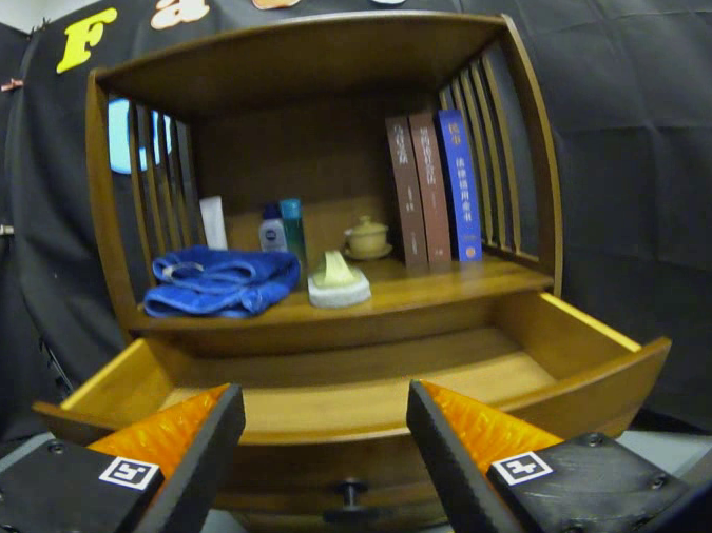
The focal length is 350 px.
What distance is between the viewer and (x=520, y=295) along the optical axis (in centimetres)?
41.7

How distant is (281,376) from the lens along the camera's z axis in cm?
43.9

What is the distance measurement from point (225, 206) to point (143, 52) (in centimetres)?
88.5

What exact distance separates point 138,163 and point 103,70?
6.86 inches

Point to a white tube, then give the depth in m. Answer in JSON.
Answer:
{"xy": [213, 221], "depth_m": 0.599}

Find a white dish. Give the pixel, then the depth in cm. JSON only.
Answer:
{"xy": [339, 298], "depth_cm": 39.0}

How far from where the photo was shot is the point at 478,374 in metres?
0.392

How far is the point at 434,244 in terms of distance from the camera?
54.2cm

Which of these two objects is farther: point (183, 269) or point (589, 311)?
point (589, 311)

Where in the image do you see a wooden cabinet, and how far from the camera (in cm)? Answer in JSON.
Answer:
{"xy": [318, 173], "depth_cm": 66.1}

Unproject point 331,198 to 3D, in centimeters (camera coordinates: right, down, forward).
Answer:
(-4.7, -15.5, 67.4)

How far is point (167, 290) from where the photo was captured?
39.3cm

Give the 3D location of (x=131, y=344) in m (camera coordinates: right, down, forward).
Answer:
(-0.275, 0.117, 0.354)

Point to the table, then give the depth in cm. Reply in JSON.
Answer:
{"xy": [443, 283], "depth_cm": 42.8}

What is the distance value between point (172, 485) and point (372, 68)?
58.7 cm

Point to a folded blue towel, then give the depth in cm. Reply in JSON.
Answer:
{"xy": [222, 283], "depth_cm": 40.7}

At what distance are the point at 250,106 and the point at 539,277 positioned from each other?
23.52 inches

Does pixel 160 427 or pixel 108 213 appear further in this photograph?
pixel 108 213

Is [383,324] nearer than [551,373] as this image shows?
No

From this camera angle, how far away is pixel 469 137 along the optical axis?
514 millimetres

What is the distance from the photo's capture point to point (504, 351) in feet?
1.412

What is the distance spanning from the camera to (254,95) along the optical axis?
51.3 cm

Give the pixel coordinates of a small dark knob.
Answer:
[349,492]
